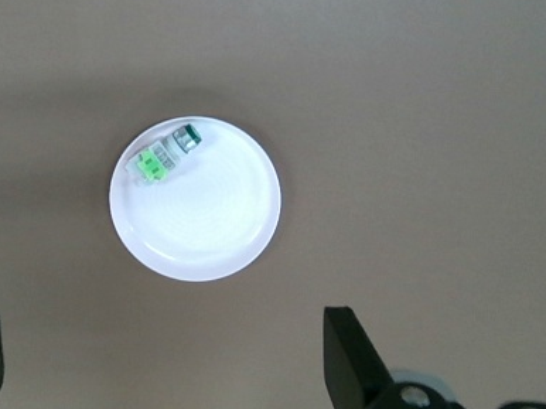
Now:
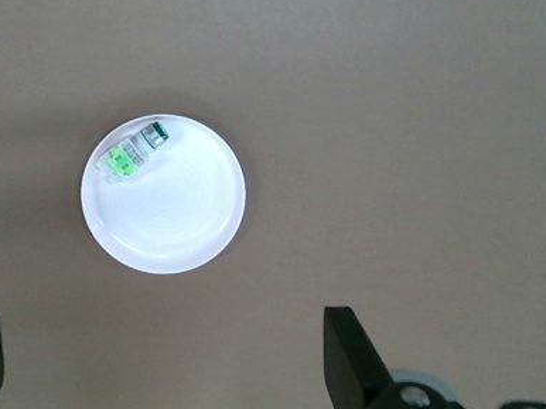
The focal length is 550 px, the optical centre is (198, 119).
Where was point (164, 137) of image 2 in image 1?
[197, 141]
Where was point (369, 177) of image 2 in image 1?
[414, 187]
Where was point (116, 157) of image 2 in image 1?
[146, 161]
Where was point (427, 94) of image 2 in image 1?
[481, 99]
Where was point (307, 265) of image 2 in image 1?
[344, 276]
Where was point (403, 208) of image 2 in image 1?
[449, 220]
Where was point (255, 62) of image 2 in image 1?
[295, 63]
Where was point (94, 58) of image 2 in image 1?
[125, 56]
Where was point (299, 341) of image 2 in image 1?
hidden
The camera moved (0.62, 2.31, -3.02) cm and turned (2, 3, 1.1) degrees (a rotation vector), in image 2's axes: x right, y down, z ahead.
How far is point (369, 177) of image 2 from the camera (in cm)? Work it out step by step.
Match in image 1: (414, 187)
Lens distortion: small
With the camera's turn undone = (414, 187) rotated by (-2, -3, -1.1) degrees = (384, 201)
Parallax in y = 201 - 177 = 24 px
Pixels from centre = 201 - 119 = 82 px
Depth = (focal length × move down - pixels from centre × move ahead) / parallax = (550 × 2.31 - 82 × (-3.02)) / 24 = (1270.5 - (-247.64)) / 24 = 1518.14 / 24 = 63.3 cm
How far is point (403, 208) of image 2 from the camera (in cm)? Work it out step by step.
Match in image 1: (449, 220)
Lens distortion: small
With the camera's turn undone = (449, 220) rotated by (-2, -3, -1.1) degrees = (419, 233)
Parallax in y = 233 - 208 = 25 px
Pixels from centre = 233 - 119 = 114 px
Depth = (focal length × move down - pixels from centre × move ahead) / parallax = (550 × 2.31 - 114 × (-3.02)) / 25 = (1270.5 - (-344.28)) / 25 = 1614.78 / 25 = 64.6 cm
